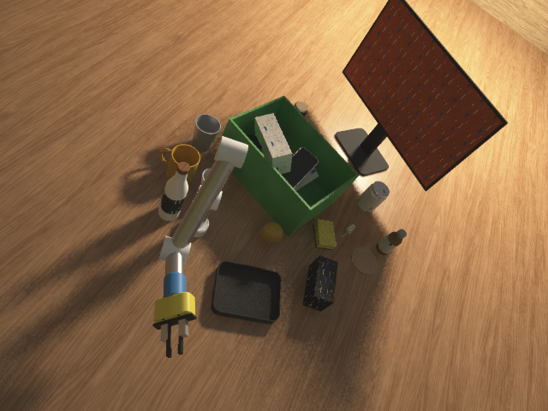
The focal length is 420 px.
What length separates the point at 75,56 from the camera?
1.413 meters

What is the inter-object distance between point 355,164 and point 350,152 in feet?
0.193

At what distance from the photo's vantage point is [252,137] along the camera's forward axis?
1.368 m

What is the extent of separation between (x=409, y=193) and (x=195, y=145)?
2.869ft

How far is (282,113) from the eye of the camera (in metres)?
1.475

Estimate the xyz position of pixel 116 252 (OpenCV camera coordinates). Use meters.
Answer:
(-0.420, 0.125, 1.115)

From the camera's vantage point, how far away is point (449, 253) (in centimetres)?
159.0

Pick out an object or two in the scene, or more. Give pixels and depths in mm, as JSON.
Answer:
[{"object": "mug", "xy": [181, 156], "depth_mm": 1308}, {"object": "bottle", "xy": [175, 193], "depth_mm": 1108}, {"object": "tray", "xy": [247, 293], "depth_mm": 1189}, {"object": "phone", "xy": [300, 166], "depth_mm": 1347}]

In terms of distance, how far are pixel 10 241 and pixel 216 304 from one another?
535mm

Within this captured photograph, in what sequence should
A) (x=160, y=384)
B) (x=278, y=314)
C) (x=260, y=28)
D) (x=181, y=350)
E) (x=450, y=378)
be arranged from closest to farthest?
(x=181, y=350) < (x=160, y=384) < (x=278, y=314) < (x=450, y=378) < (x=260, y=28)

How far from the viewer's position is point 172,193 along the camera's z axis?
3.636ft

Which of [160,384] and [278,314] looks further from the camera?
[278,314]

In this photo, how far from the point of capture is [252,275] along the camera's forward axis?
122.5 cm

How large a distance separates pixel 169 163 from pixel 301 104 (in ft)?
1.774

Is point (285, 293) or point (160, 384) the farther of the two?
point (285, 293)

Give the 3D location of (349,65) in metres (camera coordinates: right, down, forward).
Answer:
(0.299, -0.552, 1.647)

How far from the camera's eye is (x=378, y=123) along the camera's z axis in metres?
1.594

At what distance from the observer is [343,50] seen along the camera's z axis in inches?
81.09
